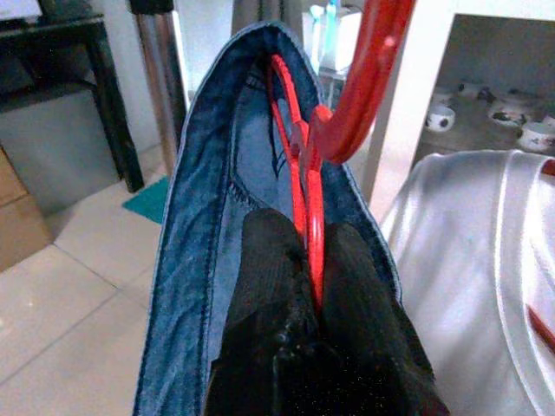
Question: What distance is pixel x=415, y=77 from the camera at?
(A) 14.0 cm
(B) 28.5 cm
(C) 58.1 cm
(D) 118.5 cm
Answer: C

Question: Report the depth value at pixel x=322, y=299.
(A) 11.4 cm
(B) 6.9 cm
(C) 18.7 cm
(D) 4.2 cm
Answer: B

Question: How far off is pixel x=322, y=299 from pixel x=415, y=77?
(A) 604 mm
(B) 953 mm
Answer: A

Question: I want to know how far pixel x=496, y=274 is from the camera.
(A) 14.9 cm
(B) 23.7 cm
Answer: B

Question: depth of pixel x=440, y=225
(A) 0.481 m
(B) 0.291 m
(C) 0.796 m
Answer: B

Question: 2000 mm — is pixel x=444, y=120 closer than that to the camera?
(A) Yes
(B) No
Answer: A

